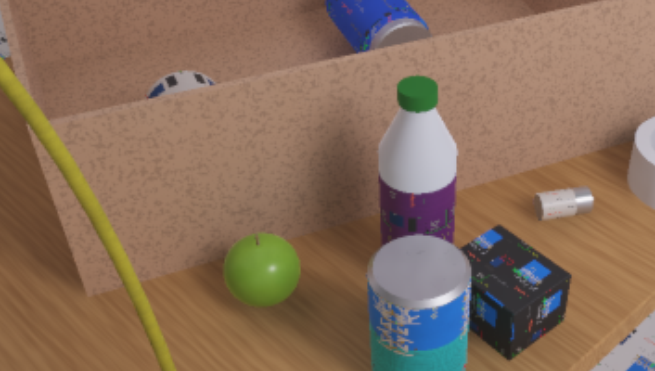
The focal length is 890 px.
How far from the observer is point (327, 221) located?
82.1 centimetres

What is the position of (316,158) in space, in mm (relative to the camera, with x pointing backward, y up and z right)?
(-774, 23, -8)

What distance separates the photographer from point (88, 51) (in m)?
1.081

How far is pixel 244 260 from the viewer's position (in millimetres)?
722

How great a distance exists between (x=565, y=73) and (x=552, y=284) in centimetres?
23.6

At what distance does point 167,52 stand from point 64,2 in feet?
0.389

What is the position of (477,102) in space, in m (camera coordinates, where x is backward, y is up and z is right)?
(-0.799, 0.075, 0.136)

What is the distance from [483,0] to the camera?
1.147 m

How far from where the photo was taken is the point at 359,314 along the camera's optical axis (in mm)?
739

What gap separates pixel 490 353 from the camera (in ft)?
2.279

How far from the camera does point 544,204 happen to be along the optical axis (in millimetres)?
797

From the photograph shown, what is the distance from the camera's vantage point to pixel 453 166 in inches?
26.84

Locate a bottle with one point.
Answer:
[416,167]

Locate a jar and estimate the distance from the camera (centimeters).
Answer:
(372, 12), 97.2 centimeters

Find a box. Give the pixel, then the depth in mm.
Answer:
(513, 292), 670 mm
